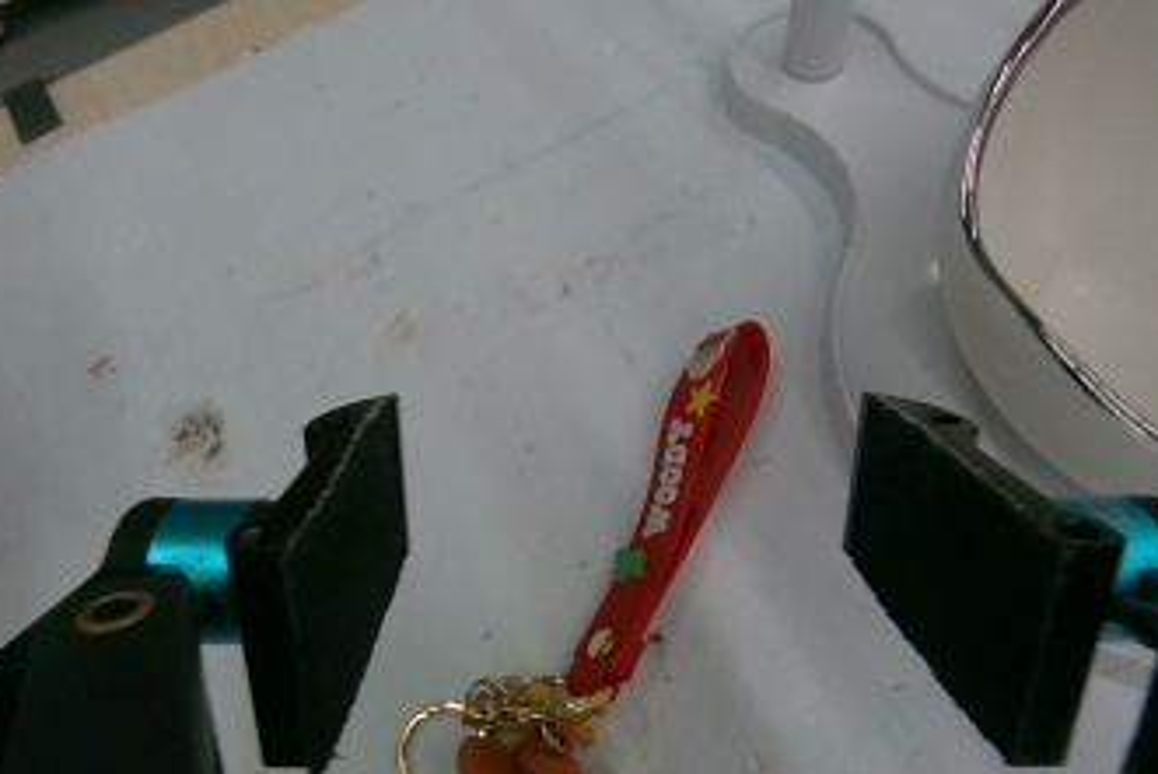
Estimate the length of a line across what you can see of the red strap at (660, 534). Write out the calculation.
Actual size: about 10.4 cm
Opposite edges: (598, 692), (746, 322)
Apparent size = sqrt((746 - 598)^2 + (692 - 322)^2) = 399 px
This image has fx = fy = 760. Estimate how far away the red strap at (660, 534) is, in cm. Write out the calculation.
Distance = focal length * actual size / apparent size = 760 * 10.4 / 399 = 19.8 cm
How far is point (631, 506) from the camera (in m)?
0.208
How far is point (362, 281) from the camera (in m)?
0.263
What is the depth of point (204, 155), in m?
0.308
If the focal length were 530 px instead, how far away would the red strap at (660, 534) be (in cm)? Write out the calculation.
Distance = focal length * actual size / apparent size = 530 * 10.4 / 399 = 13.8 cm
